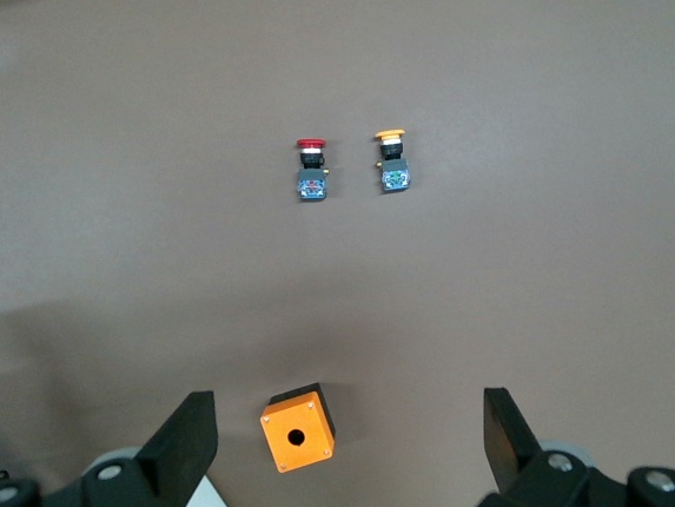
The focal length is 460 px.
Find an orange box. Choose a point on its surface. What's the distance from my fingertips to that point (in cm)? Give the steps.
Where the fingertips would meet: at (349, 397), depth ≈ 16.4 cm
Orange box: at (296, 426), depth ≈ 57.1 cm
Ahead = object depth - fingertip depth = 57.1 - 16.4 = 40.7 cm
Right of the fingertips ≈ -9.4 cm
Down from the fingertips ≈ 18.5 cm
Total distance = √(ahead² + right² + down²) = √(40.7² + (-9.4)² + 18.5²) = 45.7 cm
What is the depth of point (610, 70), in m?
0.61
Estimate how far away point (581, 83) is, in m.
0.61
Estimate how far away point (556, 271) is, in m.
0.62
